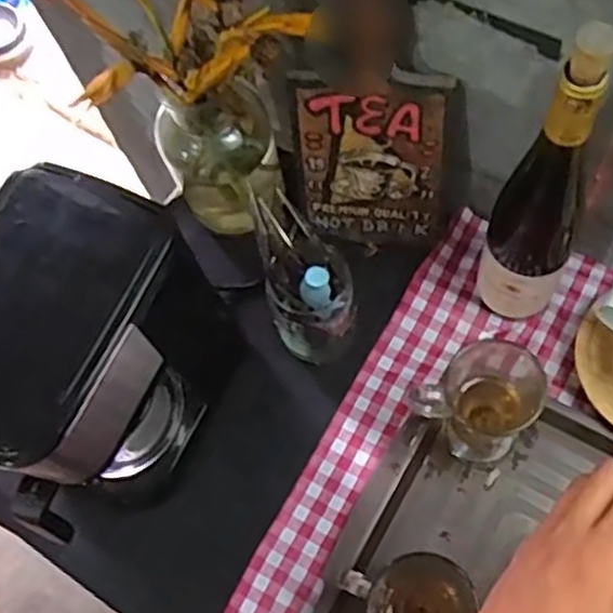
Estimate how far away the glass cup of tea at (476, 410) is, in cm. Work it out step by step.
Opposite edges: (447, 446), (539, 362)
Actual size ≈ 10.6 cm
Size in the image = √((539 − 447)² + (446 − 362)²) = 125 px
Focal length ≈ 760 px
Depth = focal length × actual size / size in the image = 760 × 10.6 / 125 = 64.4 cm
